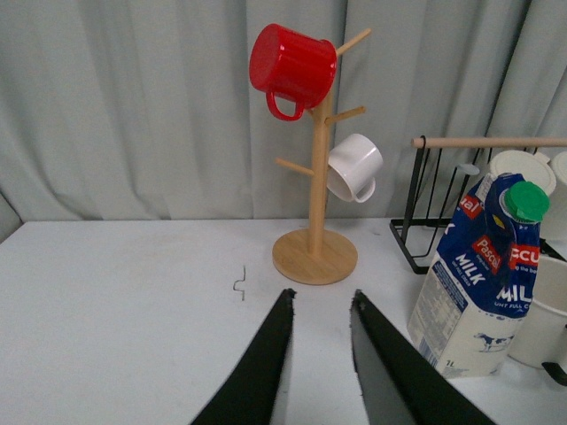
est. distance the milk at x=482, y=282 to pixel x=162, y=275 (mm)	394
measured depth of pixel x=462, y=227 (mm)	337
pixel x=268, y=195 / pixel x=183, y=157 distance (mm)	145
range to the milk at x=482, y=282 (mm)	300
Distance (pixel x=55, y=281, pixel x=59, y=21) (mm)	333
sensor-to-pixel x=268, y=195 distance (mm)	578
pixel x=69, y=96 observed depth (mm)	468
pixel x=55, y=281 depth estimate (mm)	487
